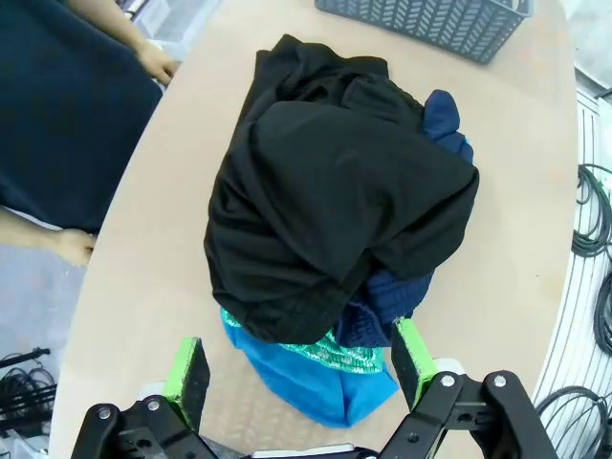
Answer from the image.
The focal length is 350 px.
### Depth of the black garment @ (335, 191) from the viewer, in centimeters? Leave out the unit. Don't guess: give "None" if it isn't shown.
22.3

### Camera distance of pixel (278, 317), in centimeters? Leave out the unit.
24.1

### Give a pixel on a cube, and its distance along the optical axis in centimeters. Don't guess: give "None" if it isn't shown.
None

